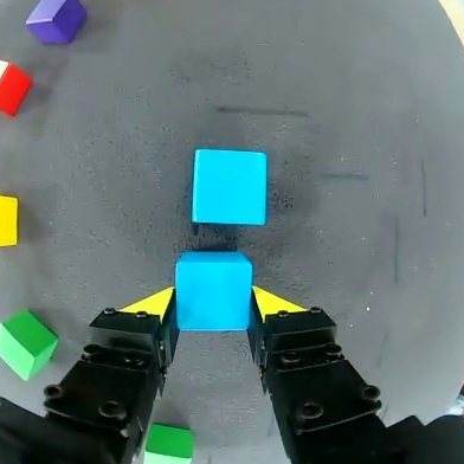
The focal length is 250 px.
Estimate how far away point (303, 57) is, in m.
0.139
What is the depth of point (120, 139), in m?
0.129
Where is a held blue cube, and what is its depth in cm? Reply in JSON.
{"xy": [212, 292], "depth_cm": 9.1}
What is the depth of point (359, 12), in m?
0.146
